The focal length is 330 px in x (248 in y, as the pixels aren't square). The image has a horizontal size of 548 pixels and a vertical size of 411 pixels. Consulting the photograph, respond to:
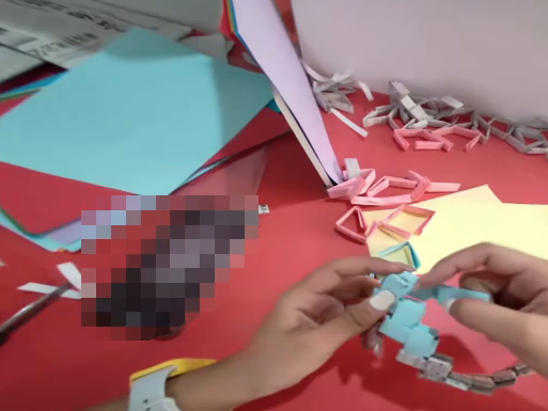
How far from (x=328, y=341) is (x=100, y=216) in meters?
0.234

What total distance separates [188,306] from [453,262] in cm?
24.8

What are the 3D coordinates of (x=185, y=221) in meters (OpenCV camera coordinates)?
(-0.072, 0.022, 0.348)

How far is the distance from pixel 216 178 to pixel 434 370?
34.3 cm

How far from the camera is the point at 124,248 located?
32.9 cm

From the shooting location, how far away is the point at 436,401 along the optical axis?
0.688ft

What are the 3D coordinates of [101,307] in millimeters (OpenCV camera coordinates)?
(-128, 109, 314)

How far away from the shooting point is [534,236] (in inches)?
11.85

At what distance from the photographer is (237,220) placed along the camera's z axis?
14.03 inches

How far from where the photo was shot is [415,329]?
0.165m

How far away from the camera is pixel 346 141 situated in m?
0.447

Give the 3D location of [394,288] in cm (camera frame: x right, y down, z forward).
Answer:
(6.5, 6.1, 17.8)

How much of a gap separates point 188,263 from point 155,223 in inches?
2.03

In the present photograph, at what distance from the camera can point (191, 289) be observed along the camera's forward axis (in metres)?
0.331

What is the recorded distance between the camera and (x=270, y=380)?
0.606ft

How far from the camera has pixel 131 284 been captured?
0.324 m
